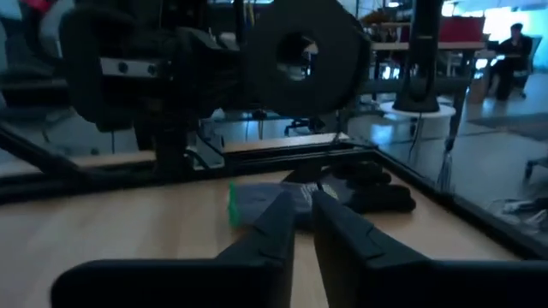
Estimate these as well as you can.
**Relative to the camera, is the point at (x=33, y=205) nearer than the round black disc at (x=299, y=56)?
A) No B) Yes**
A) No

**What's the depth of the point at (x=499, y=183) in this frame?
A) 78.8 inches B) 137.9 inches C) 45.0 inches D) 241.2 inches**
A) 78.8 inches

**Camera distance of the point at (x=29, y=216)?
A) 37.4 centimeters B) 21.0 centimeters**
A) 37.4 centimeters

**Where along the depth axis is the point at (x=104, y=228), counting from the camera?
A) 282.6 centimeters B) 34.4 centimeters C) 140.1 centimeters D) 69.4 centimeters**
B) 34.4 centimeters

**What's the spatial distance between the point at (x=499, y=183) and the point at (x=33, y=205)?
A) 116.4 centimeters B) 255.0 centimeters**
B) 255.0 centimeters

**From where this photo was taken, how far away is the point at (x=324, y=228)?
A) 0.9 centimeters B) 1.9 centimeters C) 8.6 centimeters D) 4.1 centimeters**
C) 8.6 centimeters

